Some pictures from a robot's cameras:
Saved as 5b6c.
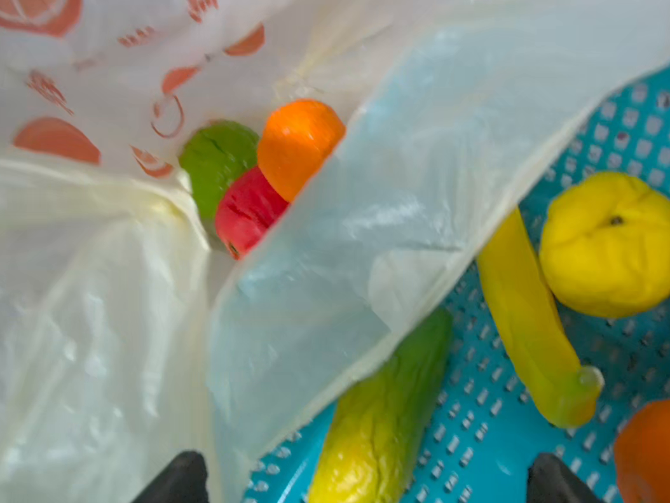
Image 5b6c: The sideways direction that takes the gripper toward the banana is right.
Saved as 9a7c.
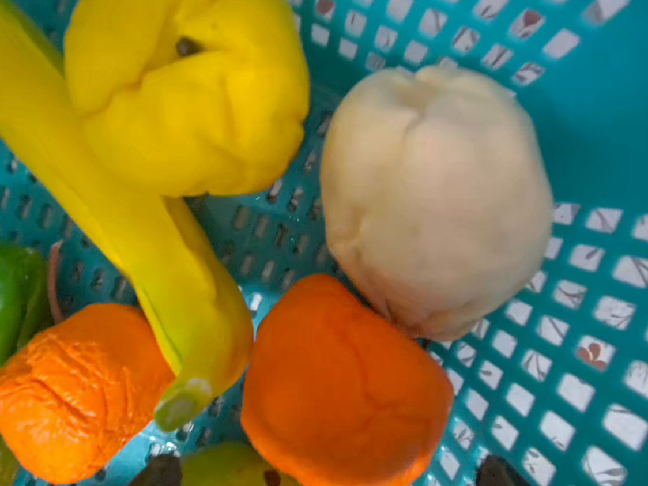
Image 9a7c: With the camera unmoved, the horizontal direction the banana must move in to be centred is right.
